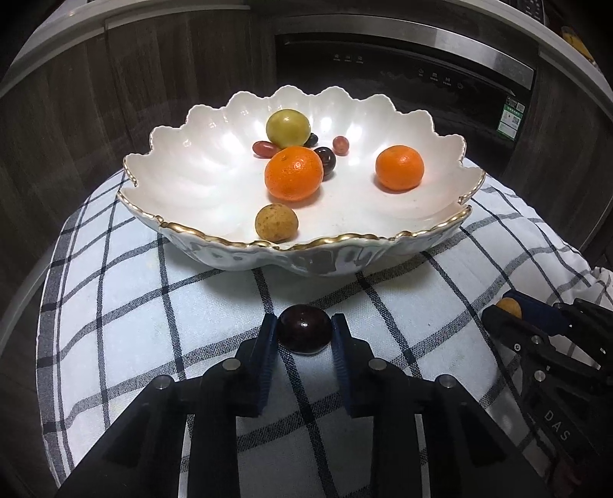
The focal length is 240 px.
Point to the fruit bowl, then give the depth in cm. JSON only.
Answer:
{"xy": [214, 191], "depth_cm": 19.8}

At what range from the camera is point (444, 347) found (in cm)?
11.5

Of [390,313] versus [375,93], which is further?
[375,93]

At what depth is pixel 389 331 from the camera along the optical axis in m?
0.125

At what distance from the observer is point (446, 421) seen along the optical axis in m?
0.046

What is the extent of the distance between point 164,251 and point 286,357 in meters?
0.121

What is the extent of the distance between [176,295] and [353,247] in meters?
0.118

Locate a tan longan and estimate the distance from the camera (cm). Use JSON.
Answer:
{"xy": [276, 221], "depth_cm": 14.2}

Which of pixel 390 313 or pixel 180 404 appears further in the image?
pixel 390 313

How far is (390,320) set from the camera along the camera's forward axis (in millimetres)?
129

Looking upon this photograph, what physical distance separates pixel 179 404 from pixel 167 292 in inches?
3.78

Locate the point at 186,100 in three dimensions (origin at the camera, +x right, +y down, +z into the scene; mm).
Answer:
(-245, -337, 362)

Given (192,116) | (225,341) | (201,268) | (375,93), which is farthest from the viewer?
(375,93)

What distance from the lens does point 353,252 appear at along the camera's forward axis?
0.081 meters

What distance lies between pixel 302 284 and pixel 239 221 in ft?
0.229

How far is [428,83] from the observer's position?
1.045 feet

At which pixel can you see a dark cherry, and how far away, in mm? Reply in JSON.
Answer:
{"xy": [305, 333], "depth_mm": 109}

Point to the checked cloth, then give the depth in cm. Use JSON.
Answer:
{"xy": [153, 326], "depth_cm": 12.2}

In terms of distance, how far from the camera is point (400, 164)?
0.569 ft

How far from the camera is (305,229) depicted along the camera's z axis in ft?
0.547

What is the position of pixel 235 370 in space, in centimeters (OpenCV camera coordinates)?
(-2.3, 3.7, 7.1)

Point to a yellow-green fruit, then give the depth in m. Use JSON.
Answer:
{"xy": [288, 128], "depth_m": 0.214}
